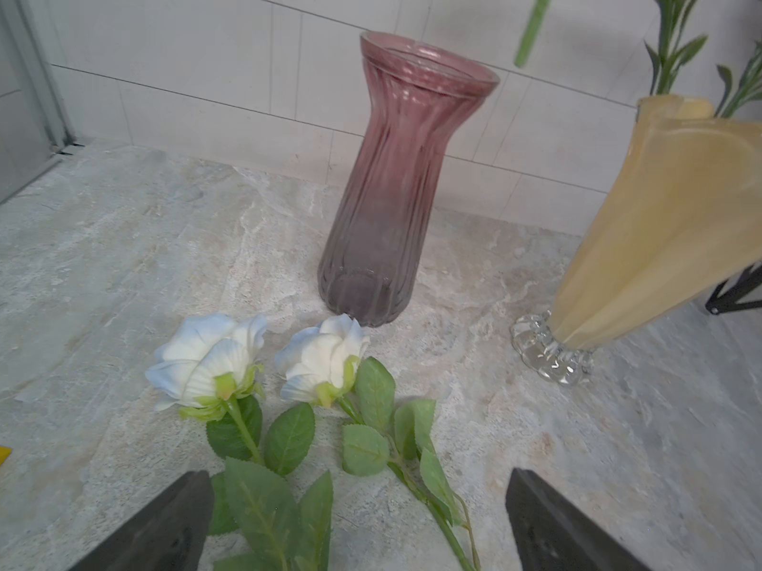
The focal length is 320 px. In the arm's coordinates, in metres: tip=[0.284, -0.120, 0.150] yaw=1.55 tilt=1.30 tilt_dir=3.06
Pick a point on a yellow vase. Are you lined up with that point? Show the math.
Yellow vase: at (688, 222)
Going straight down, the gripper lands: below the image
Gap right in the image ≈ 0.216 m
Gap up in the image ≈ 0.154 m
Image right, in the arm's axes = (cos(yaw), sin(yaw)) = (cos(1.55), sin(1.55)) = (0.021, 1.000)
Image up, in the arm's axes = (-sin(yaw), cos(yaw)) = (-1.000, 0.021)
Move = gap right · image right + gap up · image up = 0.216 · (0.021, 1.000) + 0.154 · (-1.000, 0.021) = (-0.149, 0.219) m
Goal = tip + move = (0.284, -0.120) + (-0.149, 0.219) = (0.135, 0.099) m
Distance to move = √((-0.149)² + 0.219²) = 0.265 m
Lined up (within 0.02 m)? 0.265 ≥ 0.02, so no
